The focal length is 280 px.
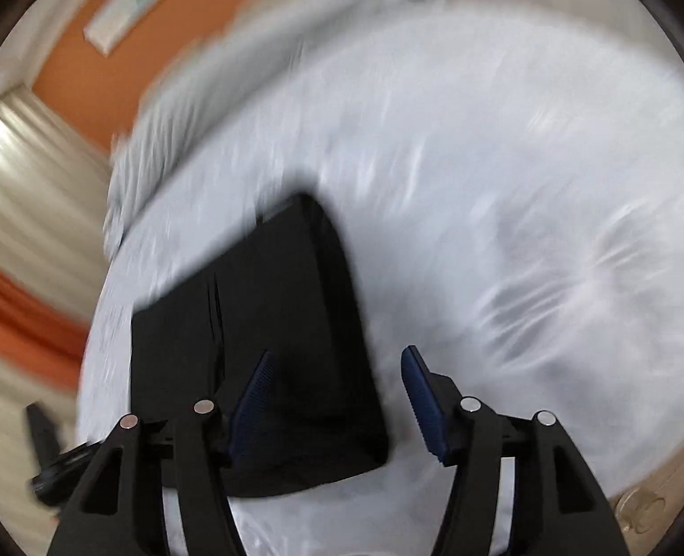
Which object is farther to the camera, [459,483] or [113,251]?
[113,251]

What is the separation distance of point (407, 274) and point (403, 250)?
0.067 ft

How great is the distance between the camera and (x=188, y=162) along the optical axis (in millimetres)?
853

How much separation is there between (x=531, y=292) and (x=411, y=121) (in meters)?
0.234

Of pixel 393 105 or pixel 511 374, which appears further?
pixel 393 105

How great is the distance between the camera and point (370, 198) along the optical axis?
0.782 feet

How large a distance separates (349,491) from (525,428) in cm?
11.0

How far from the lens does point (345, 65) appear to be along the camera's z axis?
1.828 ft

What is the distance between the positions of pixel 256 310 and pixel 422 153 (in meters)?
0.202

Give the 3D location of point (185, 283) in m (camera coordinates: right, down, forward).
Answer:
(-0.165, 0.006, 0.257)

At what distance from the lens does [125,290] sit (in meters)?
0.543

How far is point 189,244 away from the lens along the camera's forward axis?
412 millimetres

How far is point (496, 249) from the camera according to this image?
156mm

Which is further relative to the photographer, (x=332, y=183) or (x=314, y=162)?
(x=314, y=162)

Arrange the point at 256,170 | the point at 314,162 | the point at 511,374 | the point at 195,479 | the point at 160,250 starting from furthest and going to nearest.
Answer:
the point at 160,250
the point at 256,170
the point at 314,162
the point at 511,374
the point at 195,479

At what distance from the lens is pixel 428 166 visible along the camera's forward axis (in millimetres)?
223

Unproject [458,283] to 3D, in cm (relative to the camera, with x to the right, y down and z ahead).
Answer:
(7.2, 0.3, 16.0)

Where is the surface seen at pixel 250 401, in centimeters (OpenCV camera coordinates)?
(-3.2, 4.4, 8.6)

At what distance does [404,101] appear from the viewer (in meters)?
0.303

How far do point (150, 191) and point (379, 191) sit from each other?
101.4cm

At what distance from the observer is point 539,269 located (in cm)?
13.4

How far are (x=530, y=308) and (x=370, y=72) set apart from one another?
0.526m

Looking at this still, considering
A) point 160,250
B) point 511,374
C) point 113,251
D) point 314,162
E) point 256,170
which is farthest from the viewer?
point 113,251
